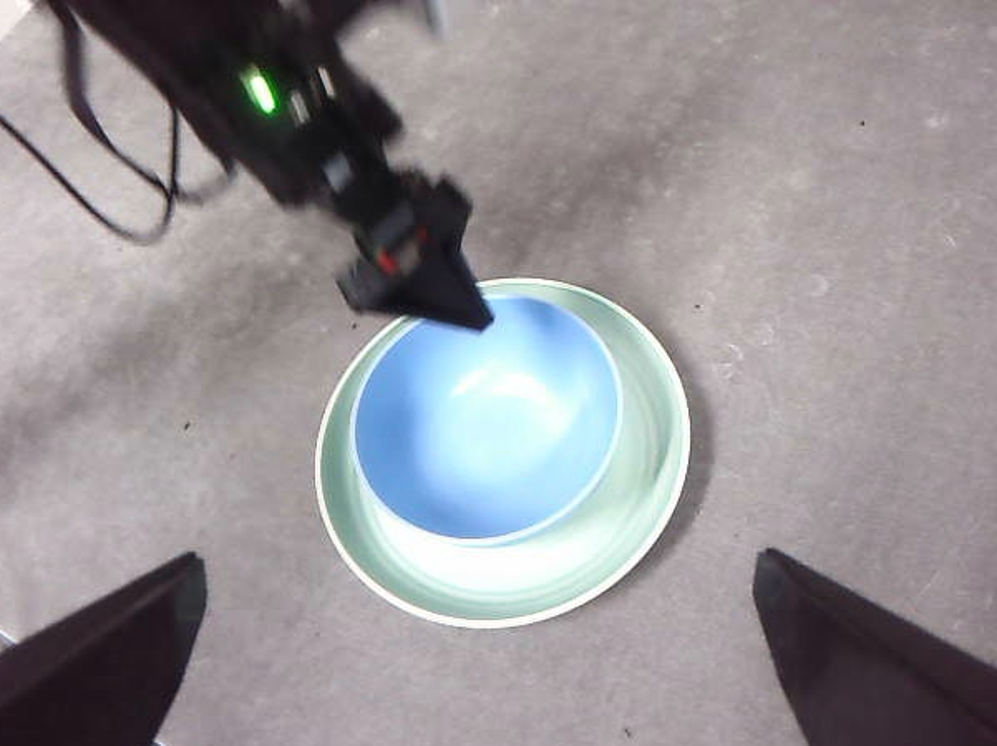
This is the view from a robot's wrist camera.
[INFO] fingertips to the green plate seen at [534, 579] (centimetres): right by 3, down by 15 and forward by 21
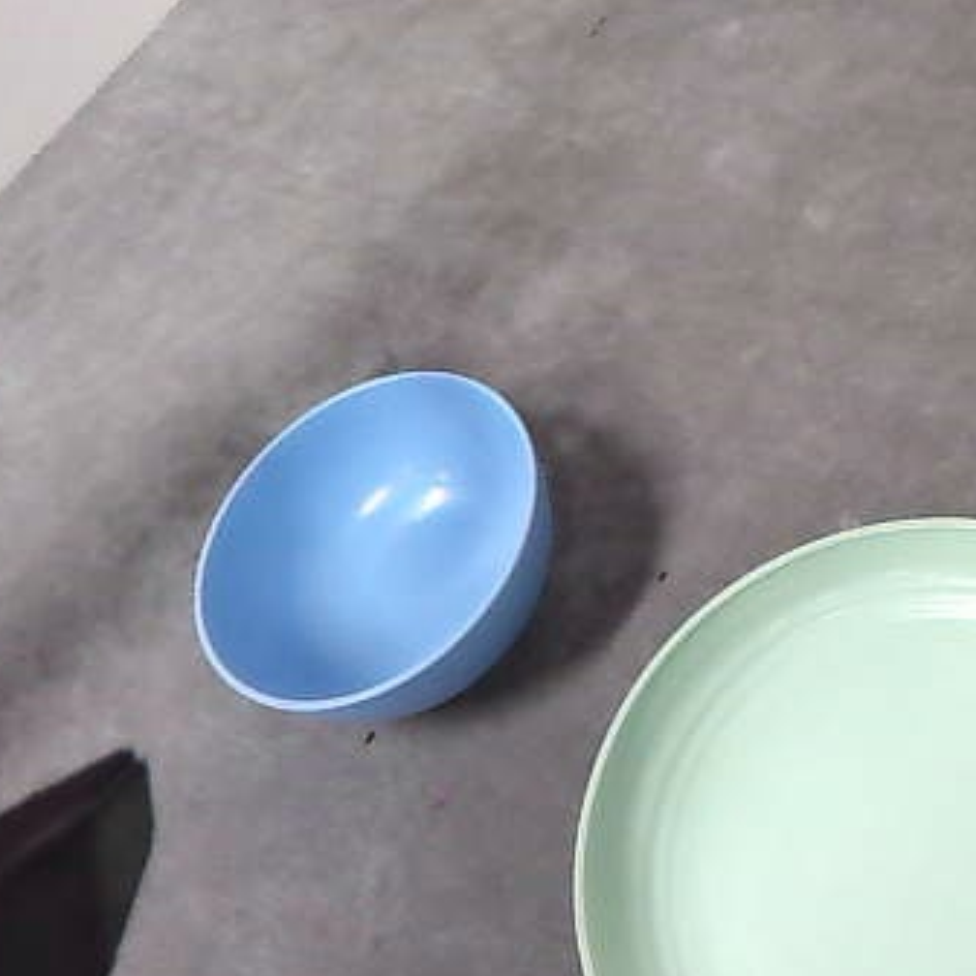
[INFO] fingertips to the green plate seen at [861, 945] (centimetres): right by 6, down by 18 and forward by 19
